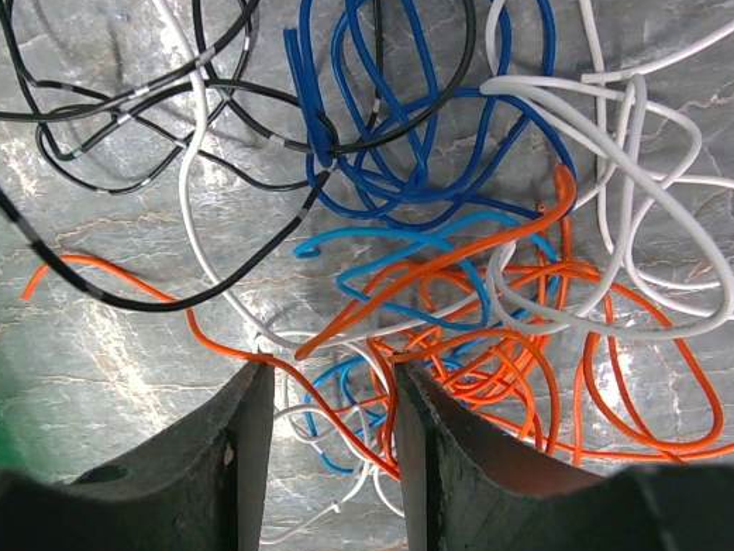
A straight line from the surface at (675,299) to the surface at (602,213) would be 42 millimeters long.
The distance from the camera to the surface at (367,85) is 128 millimeters.
In camera coordinates, the surface at (643,19) has a depth of 118 millimeters.
In this image, the depth of the surface at (10,464) is roughly 239 millimeters.
In the comparison between the surface at (675,299) and the surface at (97,147), the closer to the camera is the surface at (97,147).
In the real scene, the surface at (10,464) and the surface at (367,85) are separated by 236 millimeters, point to point.
